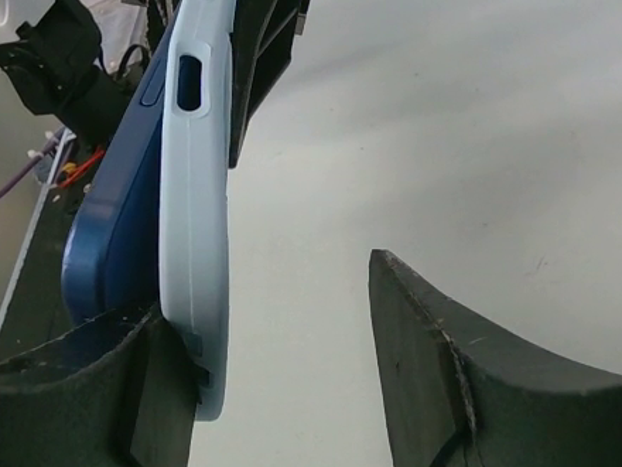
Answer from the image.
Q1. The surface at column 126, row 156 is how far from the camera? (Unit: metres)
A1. approx. 0.123 m

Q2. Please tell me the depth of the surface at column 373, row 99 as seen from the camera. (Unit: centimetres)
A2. approx. 42.8 cm

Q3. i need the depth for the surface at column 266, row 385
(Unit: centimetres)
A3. approx. 33.2 cm

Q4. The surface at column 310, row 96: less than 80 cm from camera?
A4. yes

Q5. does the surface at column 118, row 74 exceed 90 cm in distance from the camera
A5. no

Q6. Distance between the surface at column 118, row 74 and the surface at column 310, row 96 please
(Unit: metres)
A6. approx. 0.235 m

